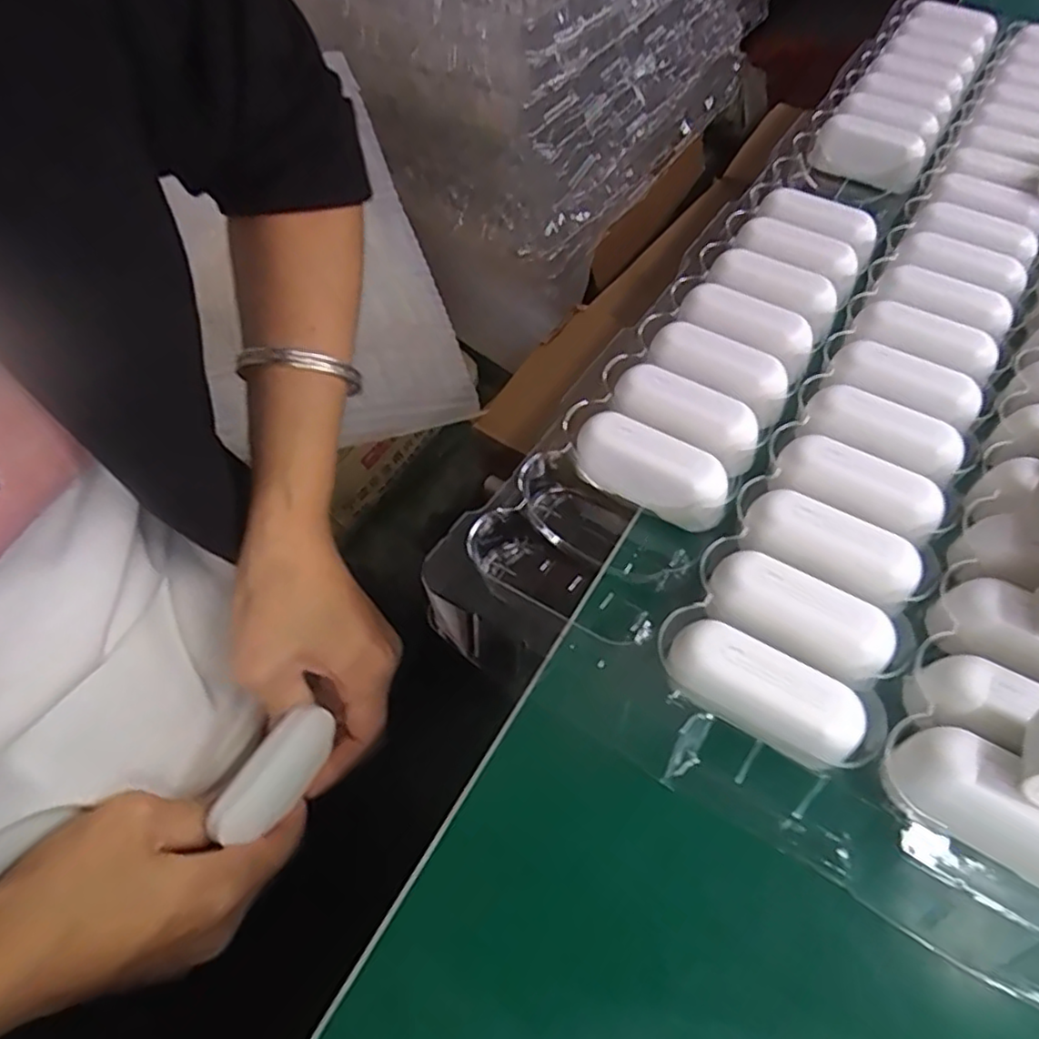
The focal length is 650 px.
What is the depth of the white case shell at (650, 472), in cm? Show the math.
Edge pixels: (576, 437), (725, 505)
Actual size ~ 6.5 cm
Apparent size = sqrt((725 - 576)**2 + (505 - 437)**2) = 164 px
Depth = focal length * actual size / apparent size = 650 * 6.5 / 164 = 25.8 cm
